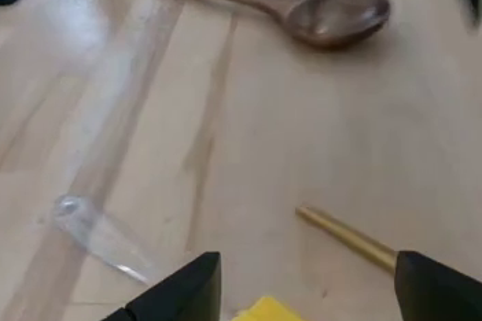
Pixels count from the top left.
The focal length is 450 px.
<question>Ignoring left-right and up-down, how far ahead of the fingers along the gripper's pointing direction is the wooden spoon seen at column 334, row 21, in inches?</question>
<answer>8.1 inches from the fingertips.</answer>
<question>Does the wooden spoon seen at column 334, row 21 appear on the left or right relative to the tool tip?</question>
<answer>The answer is right.</answer>
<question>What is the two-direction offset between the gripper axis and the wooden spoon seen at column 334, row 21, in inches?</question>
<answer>Move the gripper 1.3 inches right and 2.3 inches up.</answer>
